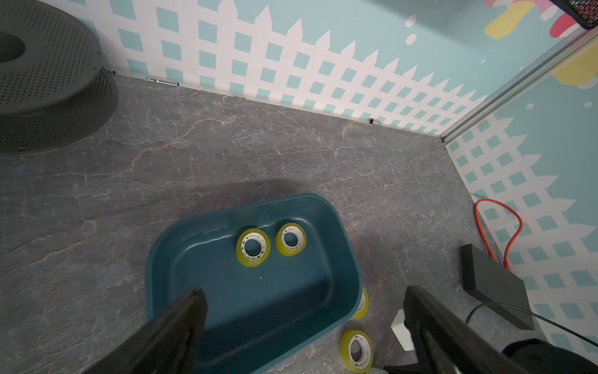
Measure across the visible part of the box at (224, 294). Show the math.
True size: about 25.0 cm
Opposite edges: (145, 311), (359, 266)
Size in the image = sqrt((359 - 145)^2 + (311 - 266)^2) = 219 px
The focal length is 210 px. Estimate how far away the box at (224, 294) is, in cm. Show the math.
Distance from the camera = focal length * true size / size in the image = 210 * 25.0 / 219 = 24.0 cm
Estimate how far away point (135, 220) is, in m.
0.28
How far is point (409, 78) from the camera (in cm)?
52.3
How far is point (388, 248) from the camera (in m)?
0.41
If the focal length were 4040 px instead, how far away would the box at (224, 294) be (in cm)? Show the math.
Distance from the camera = focal length * true size / size in the image = 4040 * 25.0 / 219 = 461.2 cm
